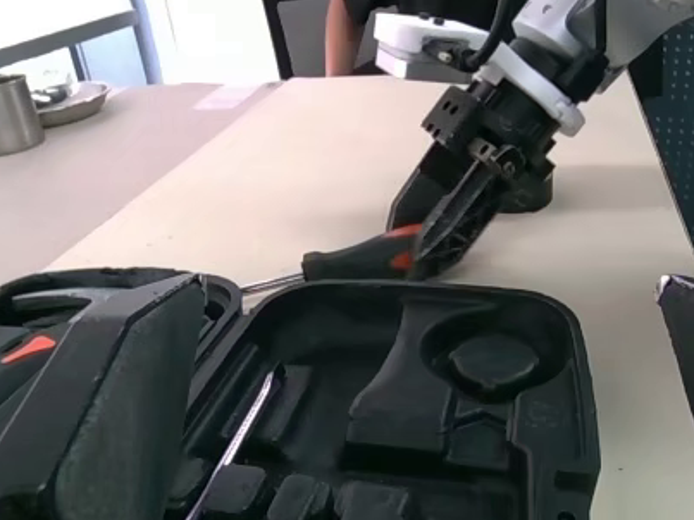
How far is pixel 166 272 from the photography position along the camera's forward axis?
329 millimetres

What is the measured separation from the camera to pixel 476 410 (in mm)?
235

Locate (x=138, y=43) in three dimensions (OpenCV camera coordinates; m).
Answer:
(-0.444, -0.460, 1.463)

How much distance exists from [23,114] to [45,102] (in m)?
0.110

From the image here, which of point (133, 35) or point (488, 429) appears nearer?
point (488, 429)

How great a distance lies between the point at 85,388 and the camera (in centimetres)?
6.7

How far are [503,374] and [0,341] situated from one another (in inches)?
8.67

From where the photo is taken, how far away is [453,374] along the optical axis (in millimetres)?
257

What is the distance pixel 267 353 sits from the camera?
285 millimetres

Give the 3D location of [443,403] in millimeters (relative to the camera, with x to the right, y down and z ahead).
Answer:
(33, 51, 234)

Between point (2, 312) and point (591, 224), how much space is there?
317mm

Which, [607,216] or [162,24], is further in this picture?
[162,24]

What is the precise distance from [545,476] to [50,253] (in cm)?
36.1

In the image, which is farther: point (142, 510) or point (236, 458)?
point (236, 458)

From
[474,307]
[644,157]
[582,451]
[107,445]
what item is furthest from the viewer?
[644,157]

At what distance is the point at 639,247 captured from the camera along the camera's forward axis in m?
0.356

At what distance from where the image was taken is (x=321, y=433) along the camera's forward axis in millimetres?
246

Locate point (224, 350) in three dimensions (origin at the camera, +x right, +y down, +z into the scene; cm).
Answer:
(-4.8, 3.6, 27.0)

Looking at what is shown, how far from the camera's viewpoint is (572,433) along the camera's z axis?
0.209 m

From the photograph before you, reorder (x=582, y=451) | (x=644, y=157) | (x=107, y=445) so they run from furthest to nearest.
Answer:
(x=644, y=157), (x=582, y=451), (x=107, y=445)

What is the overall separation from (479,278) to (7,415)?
0.978 feet

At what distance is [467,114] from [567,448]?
0.601 feet

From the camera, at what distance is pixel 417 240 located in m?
0.346
